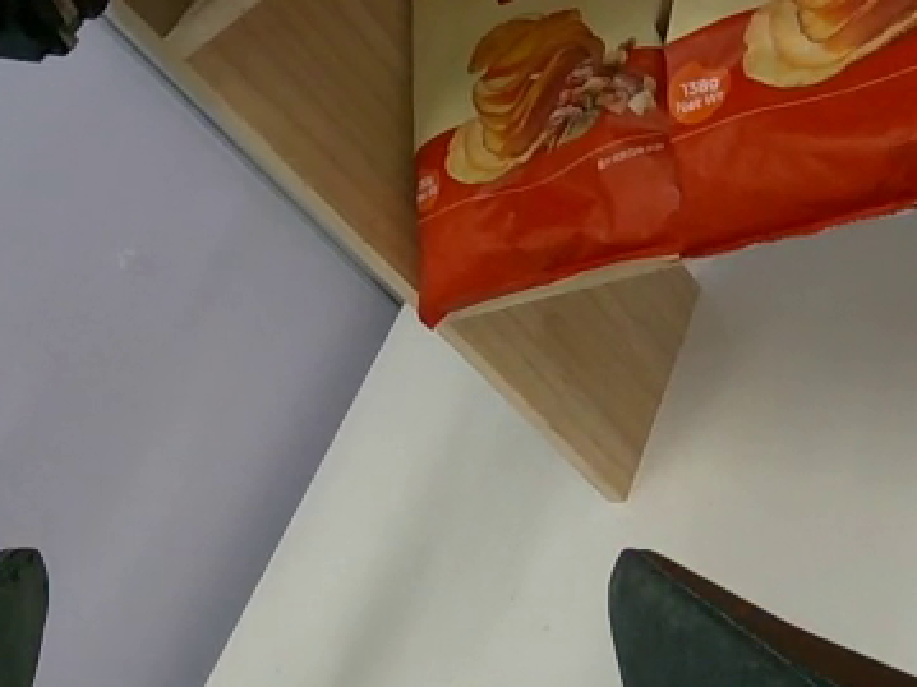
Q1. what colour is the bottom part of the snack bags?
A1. the bottom part of the bags is a red-orange colour.

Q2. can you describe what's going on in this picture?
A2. two snack bags with pictures of chips on them sit against some light wooden panels at the top of the view. below them is a plain white surface, with a pale purplish-grey area on the left. dark gripper fingers poke in at the bottom edge.

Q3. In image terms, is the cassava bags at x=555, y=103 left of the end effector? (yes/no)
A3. No.

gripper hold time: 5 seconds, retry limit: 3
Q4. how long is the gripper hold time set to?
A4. the gripper hold time is set to 5 seconds.

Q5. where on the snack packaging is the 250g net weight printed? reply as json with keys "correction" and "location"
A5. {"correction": "the readable net weight is 138g, not 250g", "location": "in a small round badge on the front of the right-hand bag"}

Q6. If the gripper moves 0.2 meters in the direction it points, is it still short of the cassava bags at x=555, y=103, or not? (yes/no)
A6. Yes.

